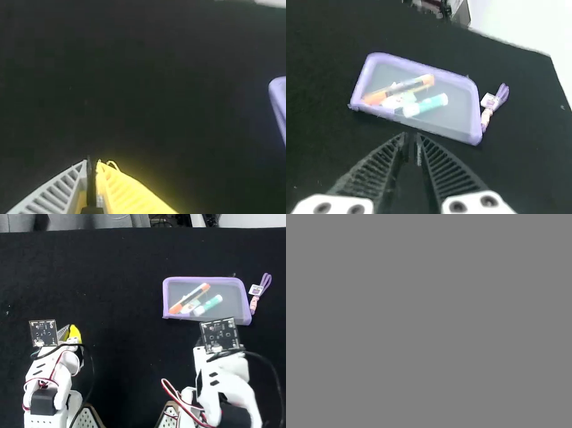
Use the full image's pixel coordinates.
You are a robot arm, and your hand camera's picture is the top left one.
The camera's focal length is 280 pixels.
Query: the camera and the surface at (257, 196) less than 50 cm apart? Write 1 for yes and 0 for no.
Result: 1
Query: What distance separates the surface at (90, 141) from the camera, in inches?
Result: 10.3 in
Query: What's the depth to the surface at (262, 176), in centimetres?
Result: 27.9 cm
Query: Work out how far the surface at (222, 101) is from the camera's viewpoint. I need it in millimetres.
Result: 326 mm
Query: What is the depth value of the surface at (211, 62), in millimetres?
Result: 361 mm
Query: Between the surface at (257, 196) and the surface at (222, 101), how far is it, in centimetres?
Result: 10.8 cm
